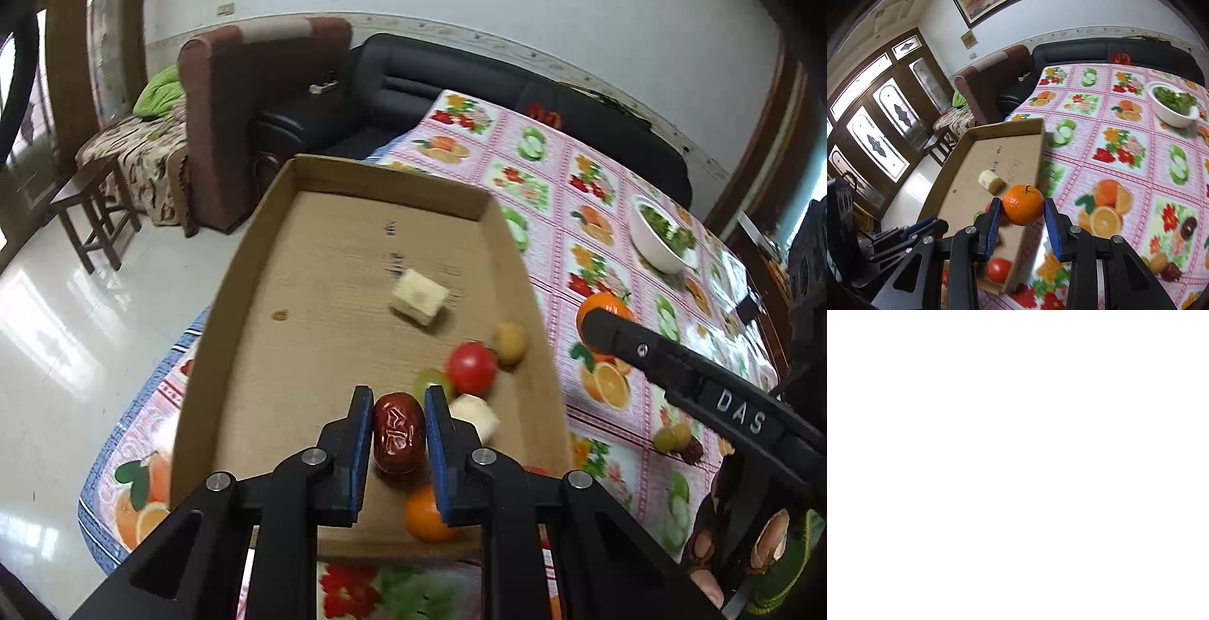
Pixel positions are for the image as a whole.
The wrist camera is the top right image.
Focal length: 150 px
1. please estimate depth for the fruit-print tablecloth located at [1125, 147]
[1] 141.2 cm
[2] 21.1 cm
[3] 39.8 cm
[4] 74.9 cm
2
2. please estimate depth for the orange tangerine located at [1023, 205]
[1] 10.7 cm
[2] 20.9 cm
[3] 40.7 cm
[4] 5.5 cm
1
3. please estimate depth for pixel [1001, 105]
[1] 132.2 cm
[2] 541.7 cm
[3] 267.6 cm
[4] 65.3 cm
1
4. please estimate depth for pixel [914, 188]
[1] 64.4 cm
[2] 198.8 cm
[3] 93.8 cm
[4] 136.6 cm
2
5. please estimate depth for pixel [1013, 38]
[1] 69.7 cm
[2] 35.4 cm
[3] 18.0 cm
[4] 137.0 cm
4
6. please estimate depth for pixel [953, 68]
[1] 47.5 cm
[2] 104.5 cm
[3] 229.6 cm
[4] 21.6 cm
3
